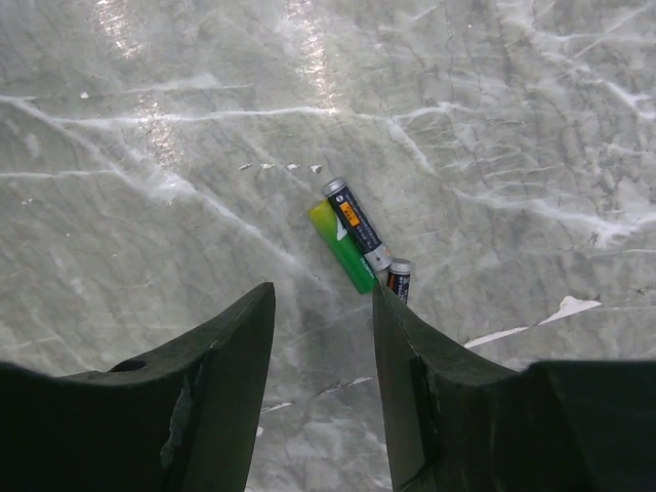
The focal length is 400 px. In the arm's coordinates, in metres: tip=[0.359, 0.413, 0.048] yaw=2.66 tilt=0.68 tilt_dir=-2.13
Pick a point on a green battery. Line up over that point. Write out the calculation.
Green battery: pixel (324, 219)
Spot straight below the gripper: (320, 271)
Offset right in the image ~ 0.001 m
Offset up in the image ~ 0.024 m
Image right, in the arm's axes = (cos(yaw), sin(yaw)) = (cos(2.66), sin(2.66)) = (-0.886, 0.463)
Image up, in the arm's axes = (-sin(yaw), cos(yaw)) = (-0.463, -0.886)
Move = offset right * image right + offset up * image up = 0.001 * (-0.886, 0.463) + 0.024 * (-0.463, -0.886) = (-0.012, -0.021) m
Goal = tip + move = (0.359, 0.413) + (-0.012, -0.021) = (0.347, 0.392) m
Distance to move = sqrt((-0.012)**2 + (-0.021)**2) = 0.024 m
Lined up to begin with (within 0.02 m)? 0.024 >= 0.02, so no
